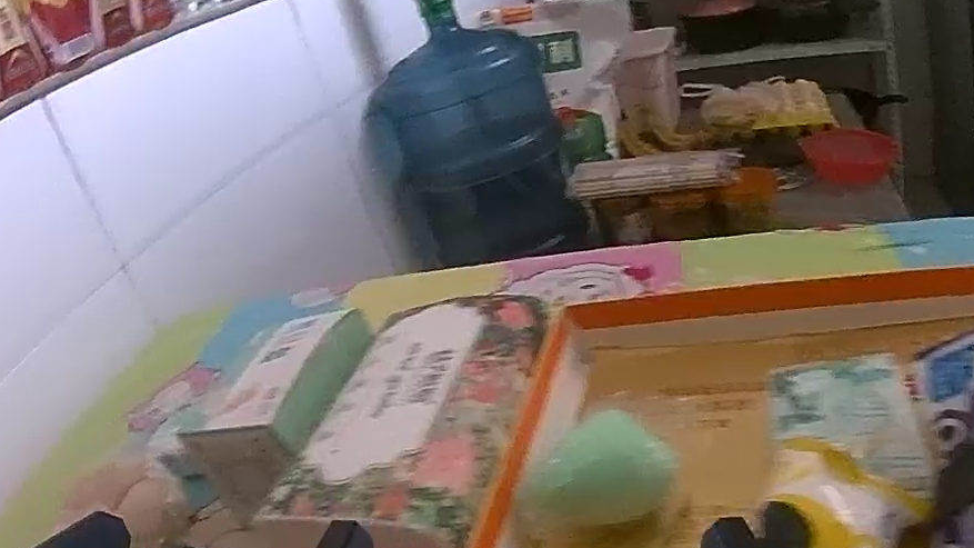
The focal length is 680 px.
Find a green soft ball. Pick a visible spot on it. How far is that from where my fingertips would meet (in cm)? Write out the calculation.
Where the fingertips would meet: at (547, 543), depth: about 12.9 cm
Green soft ball: at (608, 472), depth: about 23.2 cm
Forward = object depth - fingertip depth = 23.2 - 12.9 = 10.3 cm
Right of the fingertips: about 2.2 cm
Down from the fingertips: about 0.4 cm
Distance = sqrt(forward^2 + right^2 + down^2) = sqrt(10.3^2 + 2.2^2 + 0.4^2) = 10.5 cm
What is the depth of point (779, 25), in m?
1.70
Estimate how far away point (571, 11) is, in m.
1.22
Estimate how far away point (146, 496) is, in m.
0.28
